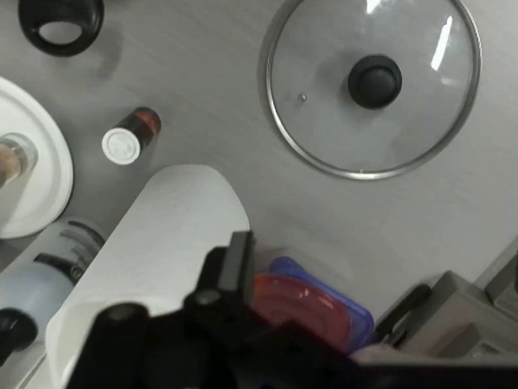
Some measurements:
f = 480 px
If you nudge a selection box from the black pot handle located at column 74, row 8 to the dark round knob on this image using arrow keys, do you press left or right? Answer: right
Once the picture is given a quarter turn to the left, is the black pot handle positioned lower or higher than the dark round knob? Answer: lower
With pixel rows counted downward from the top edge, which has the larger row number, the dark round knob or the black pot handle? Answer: the dark round knob
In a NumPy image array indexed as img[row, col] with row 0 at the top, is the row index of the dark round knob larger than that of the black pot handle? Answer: yes
